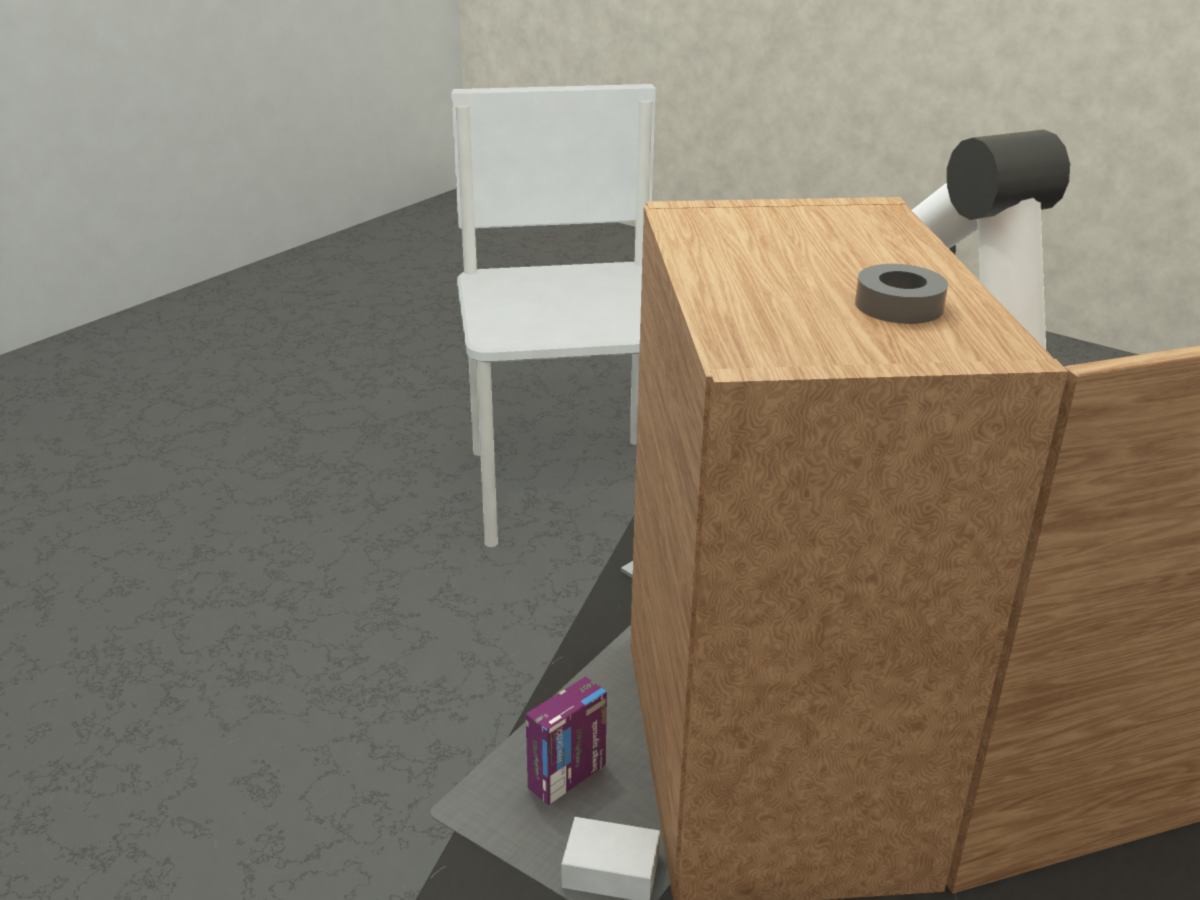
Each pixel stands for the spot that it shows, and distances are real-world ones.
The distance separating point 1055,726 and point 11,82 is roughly 3.067m.
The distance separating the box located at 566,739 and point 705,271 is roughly 0.424m.
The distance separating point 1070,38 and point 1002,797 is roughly 2.720m.
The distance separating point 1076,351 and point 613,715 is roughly 2.623m.
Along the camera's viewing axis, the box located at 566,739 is 1.008m out.
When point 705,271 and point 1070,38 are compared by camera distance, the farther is point 1070,38.
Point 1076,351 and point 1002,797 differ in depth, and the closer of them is point 1002,797.
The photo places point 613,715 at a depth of 1.126m.
